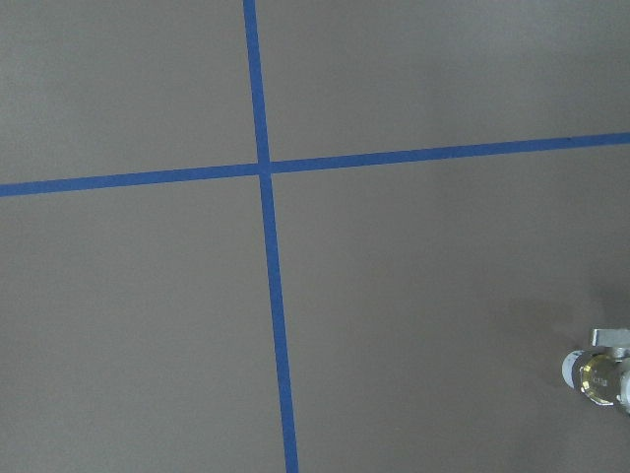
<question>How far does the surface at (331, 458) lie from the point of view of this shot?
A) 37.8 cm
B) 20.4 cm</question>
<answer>A</answer>
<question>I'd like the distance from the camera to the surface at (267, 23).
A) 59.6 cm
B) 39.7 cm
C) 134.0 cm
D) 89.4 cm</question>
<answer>B</answer>
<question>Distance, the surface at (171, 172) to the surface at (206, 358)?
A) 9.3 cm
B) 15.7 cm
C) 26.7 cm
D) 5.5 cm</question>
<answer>B</answer>
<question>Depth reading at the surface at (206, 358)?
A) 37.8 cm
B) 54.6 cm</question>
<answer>A</answer>
